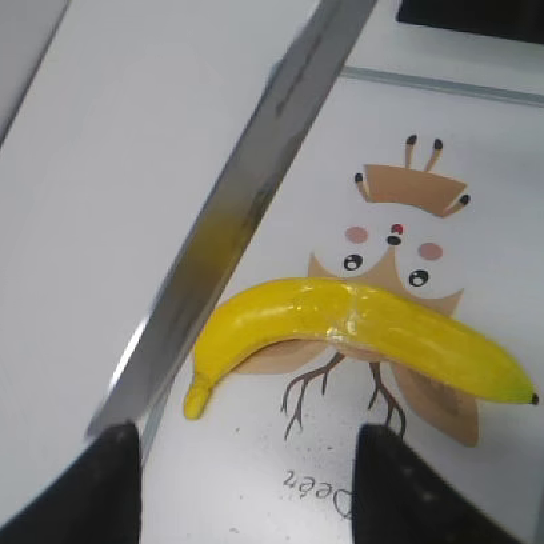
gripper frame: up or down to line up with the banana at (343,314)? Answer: The gripper should go down.
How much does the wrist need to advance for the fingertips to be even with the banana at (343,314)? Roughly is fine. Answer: Close to 23 centimeters.
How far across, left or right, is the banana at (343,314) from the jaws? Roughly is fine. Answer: 6 centimeters to the right, more or less.
